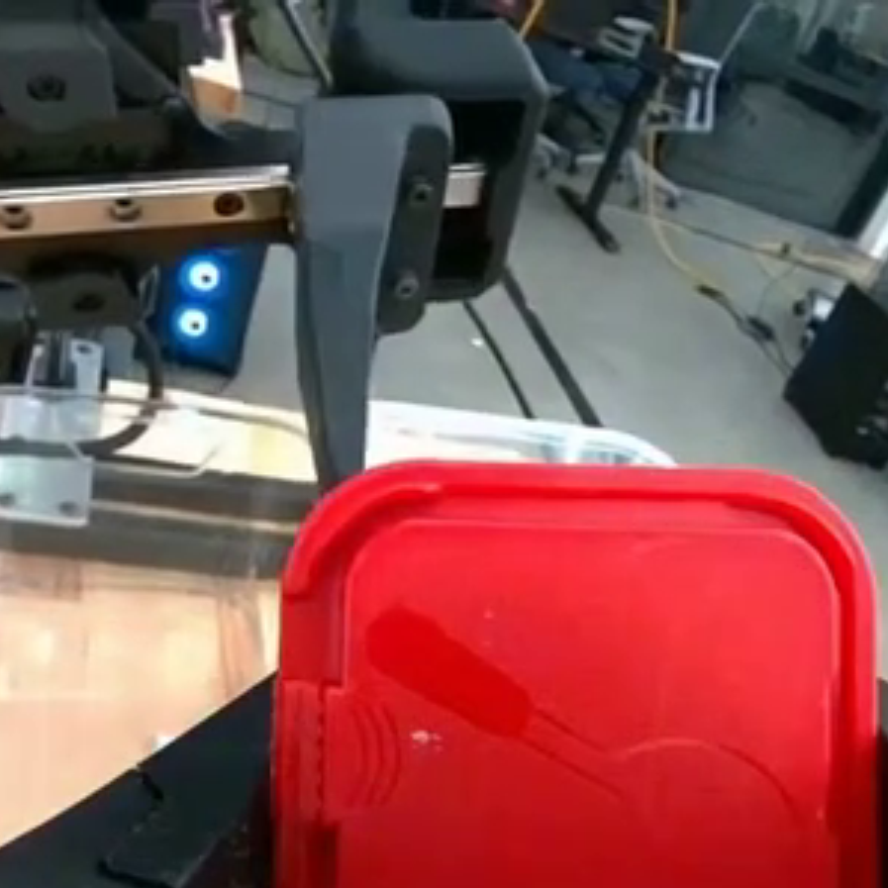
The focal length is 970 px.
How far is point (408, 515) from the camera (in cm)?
7.3
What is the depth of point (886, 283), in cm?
342.7
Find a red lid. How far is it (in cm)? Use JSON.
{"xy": [580, 862], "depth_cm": 7.3}
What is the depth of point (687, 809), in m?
0.074
